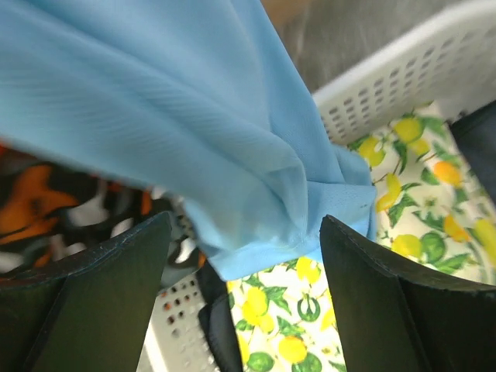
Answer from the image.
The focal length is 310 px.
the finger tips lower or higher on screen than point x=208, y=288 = higher
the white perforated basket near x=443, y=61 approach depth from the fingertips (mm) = 116
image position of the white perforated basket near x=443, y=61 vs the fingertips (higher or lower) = higher
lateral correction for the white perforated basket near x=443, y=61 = right
